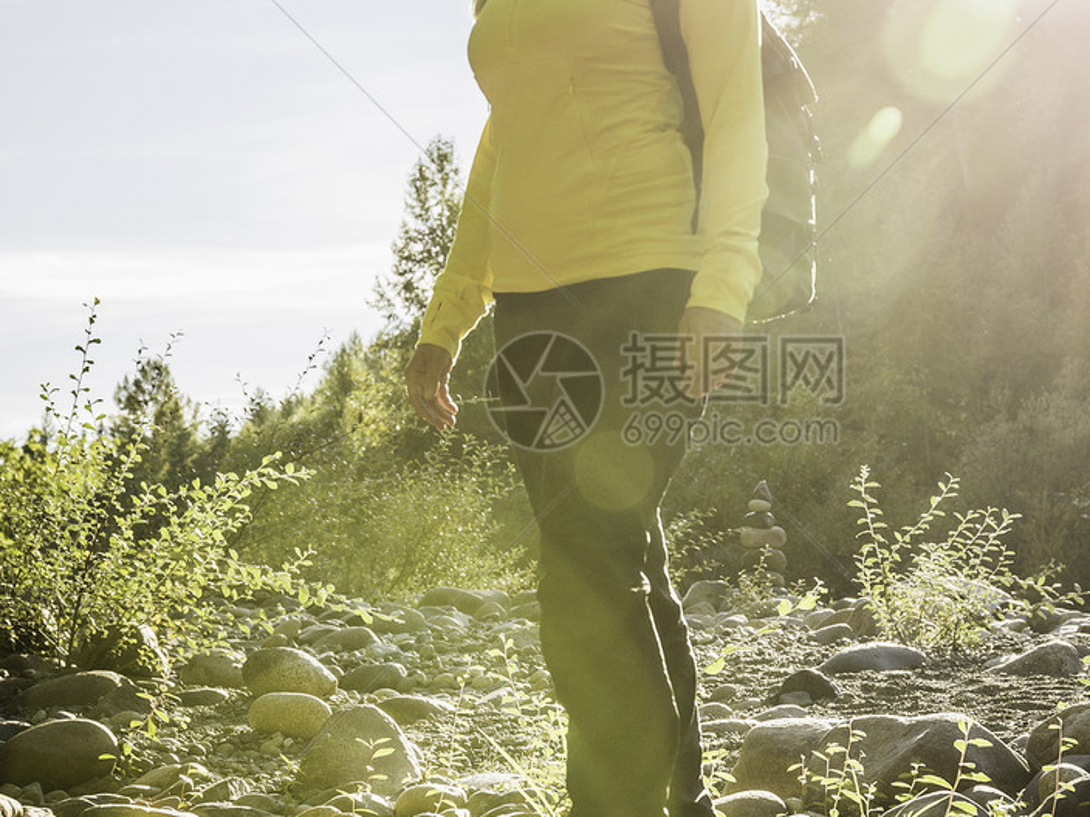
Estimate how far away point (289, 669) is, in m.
5.508
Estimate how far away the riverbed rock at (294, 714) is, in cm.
497.7
